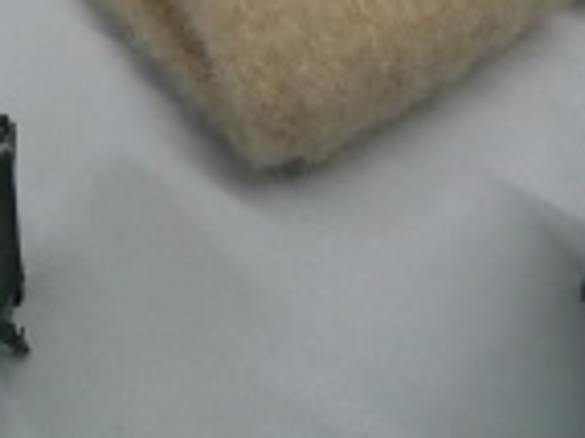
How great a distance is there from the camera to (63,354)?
0.10 metres

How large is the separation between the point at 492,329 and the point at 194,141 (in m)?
0.04

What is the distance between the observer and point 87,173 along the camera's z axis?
112 mm

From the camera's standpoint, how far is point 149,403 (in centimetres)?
10.1

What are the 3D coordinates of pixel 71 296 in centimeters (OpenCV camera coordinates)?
(-2.6, 0.9, 10.5)

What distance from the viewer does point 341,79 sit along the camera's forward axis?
0.336 ft

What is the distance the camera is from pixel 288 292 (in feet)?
0.35

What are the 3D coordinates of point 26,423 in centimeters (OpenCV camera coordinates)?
(-3.0, 2.2, 9.9)

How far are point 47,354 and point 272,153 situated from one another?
0.114ft

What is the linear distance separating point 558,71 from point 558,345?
0.125 ft

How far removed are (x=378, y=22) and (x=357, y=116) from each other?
0.01 metres

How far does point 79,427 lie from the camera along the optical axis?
99 millimetres

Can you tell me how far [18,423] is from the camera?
99 mm

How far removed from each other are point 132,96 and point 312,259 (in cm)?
3.3

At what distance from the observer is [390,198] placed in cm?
11.3

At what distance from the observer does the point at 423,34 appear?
0.343 ft

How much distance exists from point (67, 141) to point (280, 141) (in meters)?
0.03

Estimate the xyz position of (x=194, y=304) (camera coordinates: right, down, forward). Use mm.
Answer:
(-12, 10, 106)
